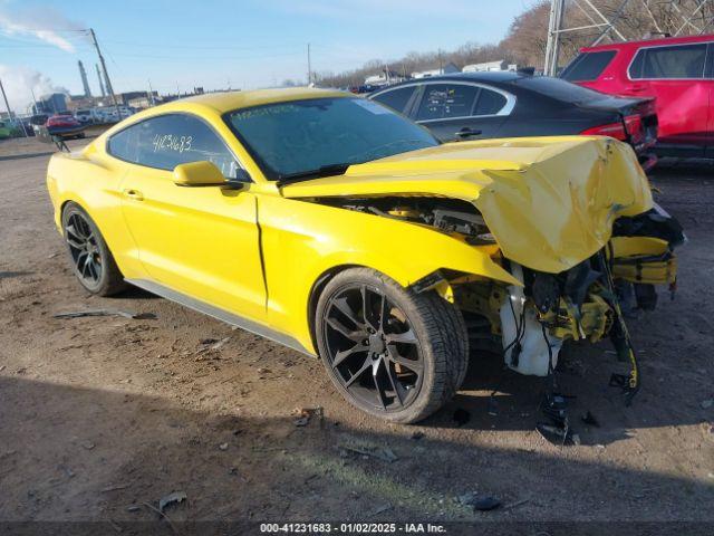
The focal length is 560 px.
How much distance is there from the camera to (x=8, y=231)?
25.4ft

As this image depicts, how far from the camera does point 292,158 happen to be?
3.39 m

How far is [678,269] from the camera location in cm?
460

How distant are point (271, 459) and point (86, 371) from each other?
1.70 meters

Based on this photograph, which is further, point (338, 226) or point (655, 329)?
point (655, 329)

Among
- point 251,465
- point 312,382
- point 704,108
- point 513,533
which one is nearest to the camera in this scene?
point 513,533

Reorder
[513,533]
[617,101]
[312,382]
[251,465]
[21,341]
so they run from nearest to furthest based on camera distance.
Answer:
1. [513,533]
2. [251,465]
3. [312,382]
4. [21,341]
5. [617,101]

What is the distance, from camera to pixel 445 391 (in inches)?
105

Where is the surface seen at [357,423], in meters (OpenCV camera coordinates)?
(0.00, 0.81, 2.92)

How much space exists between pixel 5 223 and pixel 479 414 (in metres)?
8.01

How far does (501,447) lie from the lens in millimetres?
2656

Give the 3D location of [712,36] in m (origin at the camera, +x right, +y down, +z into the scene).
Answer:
(4.72, -3.08, 7.49)

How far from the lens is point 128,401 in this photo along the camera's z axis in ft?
10.8

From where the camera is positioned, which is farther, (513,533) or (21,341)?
(21,341)

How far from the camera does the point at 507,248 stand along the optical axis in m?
2.33

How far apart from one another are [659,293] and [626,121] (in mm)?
2225

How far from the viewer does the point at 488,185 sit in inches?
94.9

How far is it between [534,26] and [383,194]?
4614 cm

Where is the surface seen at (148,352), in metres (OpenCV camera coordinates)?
(-1.44, 0.58, 3.90)

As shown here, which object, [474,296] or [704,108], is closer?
[474,296]

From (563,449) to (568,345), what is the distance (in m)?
0.83

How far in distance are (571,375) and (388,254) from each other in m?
1.38

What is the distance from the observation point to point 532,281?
2.56 m
